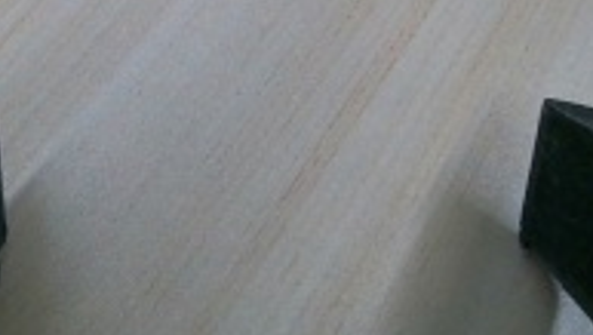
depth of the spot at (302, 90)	0.119 m.
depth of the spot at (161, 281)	0.104 m.
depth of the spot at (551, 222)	0.093 m.
